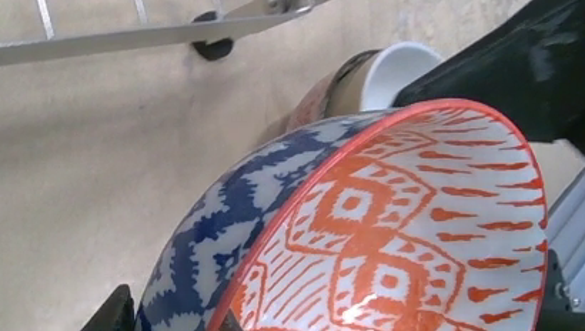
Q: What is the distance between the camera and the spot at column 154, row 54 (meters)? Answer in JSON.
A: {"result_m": 0.283}
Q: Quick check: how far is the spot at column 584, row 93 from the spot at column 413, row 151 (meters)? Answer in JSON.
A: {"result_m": 0.096}
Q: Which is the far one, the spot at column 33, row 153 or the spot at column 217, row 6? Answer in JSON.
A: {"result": "spot at column 217, row 6"}
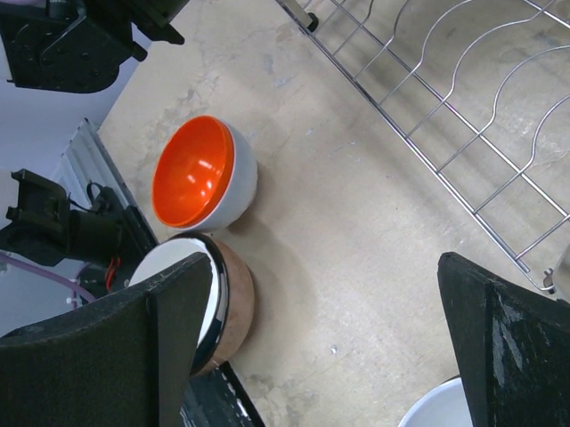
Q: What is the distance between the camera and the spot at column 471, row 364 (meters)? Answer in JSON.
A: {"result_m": 0.110}
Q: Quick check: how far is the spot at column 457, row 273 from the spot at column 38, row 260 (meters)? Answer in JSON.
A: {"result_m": 0.487}
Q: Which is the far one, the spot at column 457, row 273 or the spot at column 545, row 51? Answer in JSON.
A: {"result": "spot at column 545, row 51"}
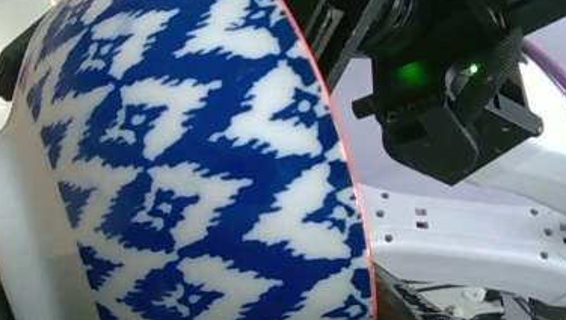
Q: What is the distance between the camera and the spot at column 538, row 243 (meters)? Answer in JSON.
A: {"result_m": 0.459}
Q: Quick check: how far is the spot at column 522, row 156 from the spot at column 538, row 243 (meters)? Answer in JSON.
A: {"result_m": 0.141}
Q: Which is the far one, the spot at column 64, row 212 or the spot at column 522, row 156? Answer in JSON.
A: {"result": "spot at column 522, row 156"}
